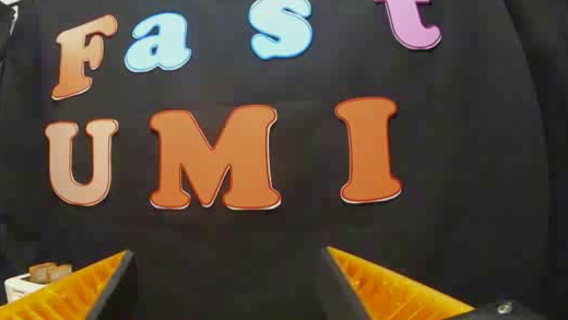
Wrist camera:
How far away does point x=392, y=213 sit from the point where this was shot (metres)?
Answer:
0.856 m.
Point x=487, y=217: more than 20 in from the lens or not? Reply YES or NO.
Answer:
YES.
